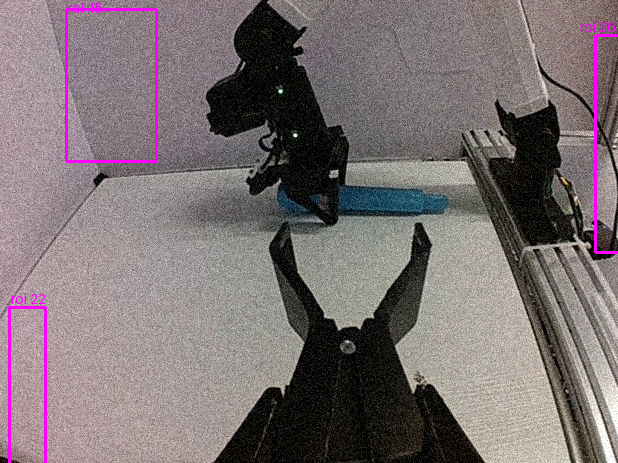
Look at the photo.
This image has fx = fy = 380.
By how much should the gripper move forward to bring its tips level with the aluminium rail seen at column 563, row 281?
25.6 cm.

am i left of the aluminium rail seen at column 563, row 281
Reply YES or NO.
YES.

